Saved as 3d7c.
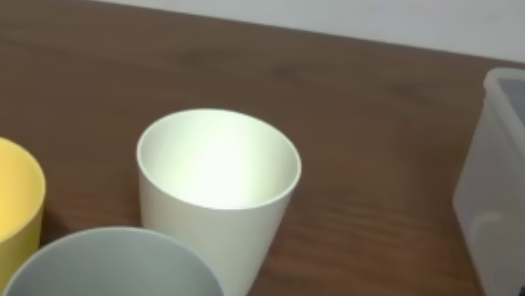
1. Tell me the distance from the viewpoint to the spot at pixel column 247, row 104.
47.7 cm
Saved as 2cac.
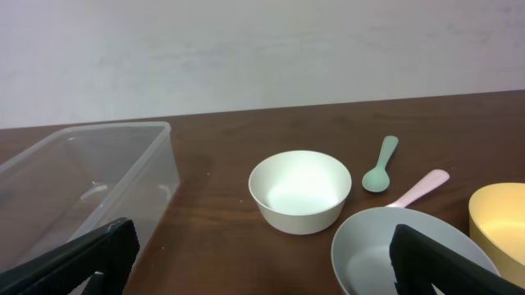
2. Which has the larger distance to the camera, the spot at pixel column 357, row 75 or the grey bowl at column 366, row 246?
the spot at pixel column 357, row 75
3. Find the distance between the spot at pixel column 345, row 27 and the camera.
50.7 cm
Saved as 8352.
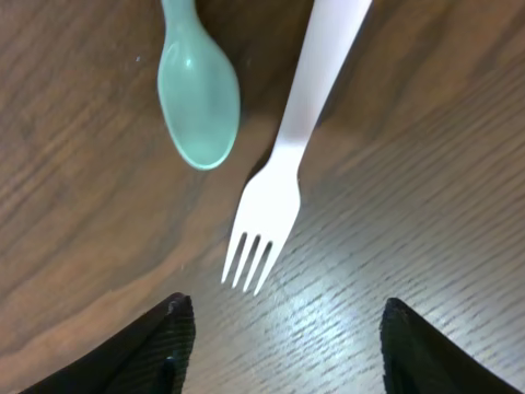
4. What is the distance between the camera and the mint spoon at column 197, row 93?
14.3 cm
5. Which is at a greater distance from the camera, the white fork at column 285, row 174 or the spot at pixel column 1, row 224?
the spot at pixel column 1, row 224
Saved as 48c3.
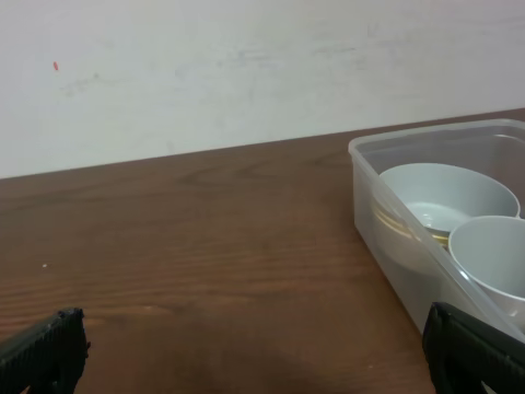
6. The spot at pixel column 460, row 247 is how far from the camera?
25.9 cm
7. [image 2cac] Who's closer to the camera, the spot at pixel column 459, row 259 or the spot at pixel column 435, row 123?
the spot at pixel column 459, row 259
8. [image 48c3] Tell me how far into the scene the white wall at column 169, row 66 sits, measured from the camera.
53.3 cm
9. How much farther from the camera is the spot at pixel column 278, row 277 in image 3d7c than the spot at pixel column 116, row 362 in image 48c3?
5.8 cm
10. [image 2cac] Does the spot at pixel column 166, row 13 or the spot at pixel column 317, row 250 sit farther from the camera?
the spot at pixel column 166, row 13
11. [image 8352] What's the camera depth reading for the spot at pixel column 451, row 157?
14.3 cm
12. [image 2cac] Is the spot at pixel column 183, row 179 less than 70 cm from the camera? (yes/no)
yes
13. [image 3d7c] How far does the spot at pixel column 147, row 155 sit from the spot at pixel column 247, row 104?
20.9 cm
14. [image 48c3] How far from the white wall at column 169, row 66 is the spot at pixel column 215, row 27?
9.0 cm
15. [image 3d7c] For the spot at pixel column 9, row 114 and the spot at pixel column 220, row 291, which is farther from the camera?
the spot at pixel column 9, row 114
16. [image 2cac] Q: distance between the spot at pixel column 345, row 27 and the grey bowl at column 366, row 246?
41.2 cm
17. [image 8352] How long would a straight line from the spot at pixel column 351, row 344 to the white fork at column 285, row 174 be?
9.1 cm
